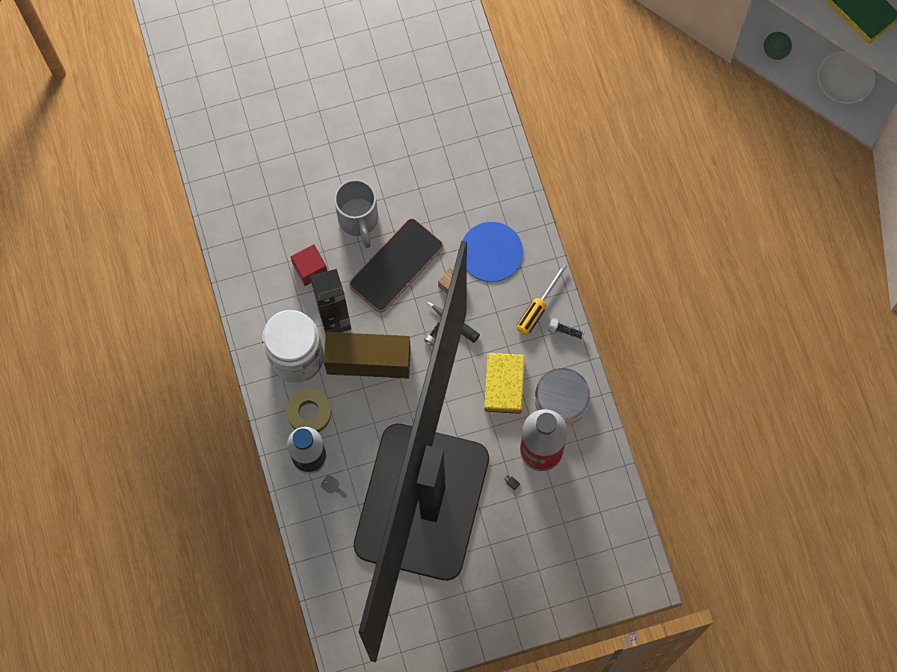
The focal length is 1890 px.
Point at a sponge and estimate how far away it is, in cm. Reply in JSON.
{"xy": [504, 383], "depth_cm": 291.9}
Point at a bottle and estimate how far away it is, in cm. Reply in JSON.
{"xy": [306, 450], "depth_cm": 280.3}
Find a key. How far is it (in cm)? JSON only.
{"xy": [332, 485], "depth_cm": 289.9}
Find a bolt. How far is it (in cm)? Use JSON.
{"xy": [563, 328], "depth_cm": 295.0}
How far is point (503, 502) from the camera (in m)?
2.89
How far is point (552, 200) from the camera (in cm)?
376.4
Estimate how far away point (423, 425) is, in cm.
251.4
